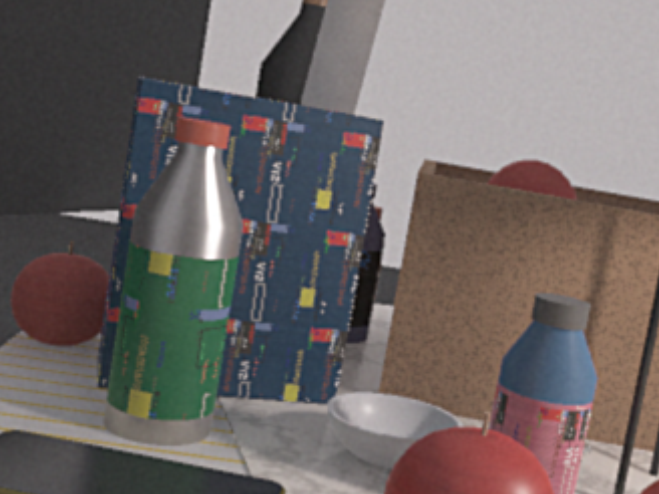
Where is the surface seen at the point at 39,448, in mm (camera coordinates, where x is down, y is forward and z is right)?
(103, 524, -148)

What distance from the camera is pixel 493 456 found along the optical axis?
43.0 cm

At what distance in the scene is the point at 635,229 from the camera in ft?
2.253

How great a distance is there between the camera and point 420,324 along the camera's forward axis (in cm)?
71.3

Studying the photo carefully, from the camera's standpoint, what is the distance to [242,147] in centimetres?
65.2

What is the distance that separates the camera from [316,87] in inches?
31.12

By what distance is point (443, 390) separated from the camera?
0.717 meters

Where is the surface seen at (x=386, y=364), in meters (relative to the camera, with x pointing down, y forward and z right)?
(0.085, 0.720, 0.042)

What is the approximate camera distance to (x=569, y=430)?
20.18 inches

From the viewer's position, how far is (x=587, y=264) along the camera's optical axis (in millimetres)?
694

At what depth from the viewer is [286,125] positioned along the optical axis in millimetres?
656
